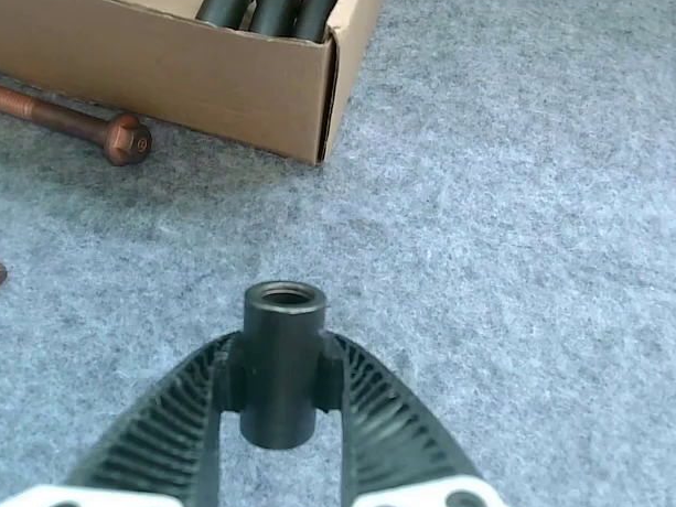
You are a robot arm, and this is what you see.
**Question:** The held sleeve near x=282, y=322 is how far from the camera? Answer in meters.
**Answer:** 0.109 m

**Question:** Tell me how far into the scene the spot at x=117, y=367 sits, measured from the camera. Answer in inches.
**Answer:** 6.5 in

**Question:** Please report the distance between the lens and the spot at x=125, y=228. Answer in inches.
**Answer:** 7.3 in

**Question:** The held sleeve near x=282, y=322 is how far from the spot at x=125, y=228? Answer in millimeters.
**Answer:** 105 mm

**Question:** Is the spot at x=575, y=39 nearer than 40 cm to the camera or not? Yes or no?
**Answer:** Yes

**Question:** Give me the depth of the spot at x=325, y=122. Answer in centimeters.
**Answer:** 18.2 cm

